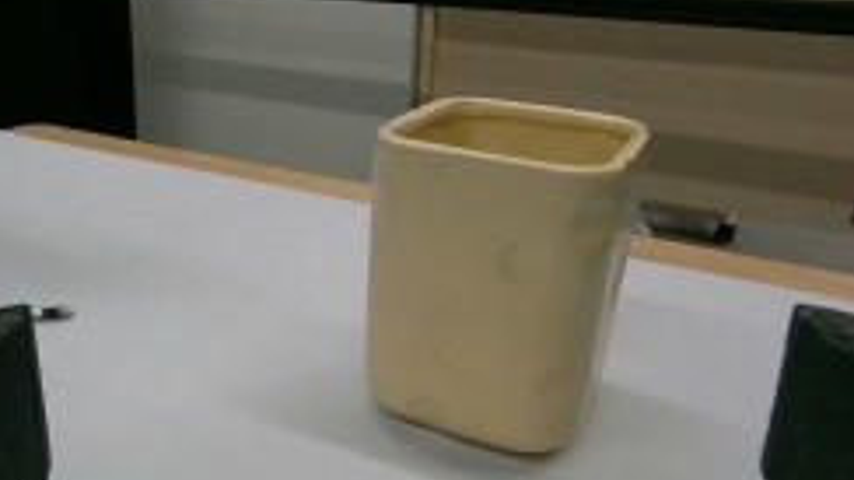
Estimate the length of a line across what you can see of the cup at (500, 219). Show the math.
Physical size ≈ 13.1 cm
Endpoints: (471, 438), (517, 101)
Apparent size = sqrt((517 - 471)^2 + (438 - 101)^2) = 340 px
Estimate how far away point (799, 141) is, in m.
1.263
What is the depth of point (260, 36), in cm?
170.3
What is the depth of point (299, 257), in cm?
43.1
